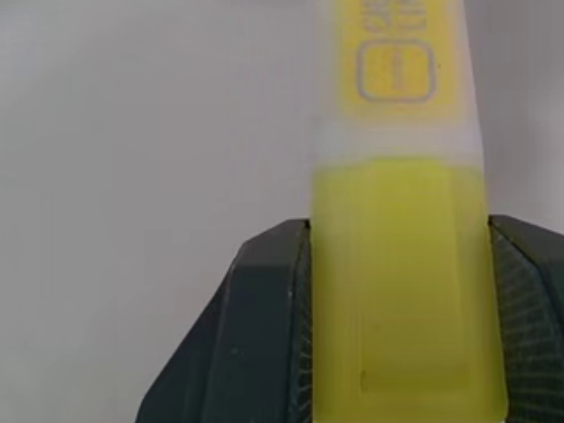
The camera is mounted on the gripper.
* **viewer distance to the highlighter near x=396, y=104:** 3.8 inches
* **camera-to-pixel x=151, y=406 distance:** 2.6 inches
* **direct distance pixel x=445, y=127–the highlighter near x=396, y=104:** 0.3 inches
* **d(pixel x=151, y=406, pixel x=549, y=327):** 1.5 inches
* **pixel x=399, y=218 farther than pixel x=218, y=372 by:** 0.9 inches
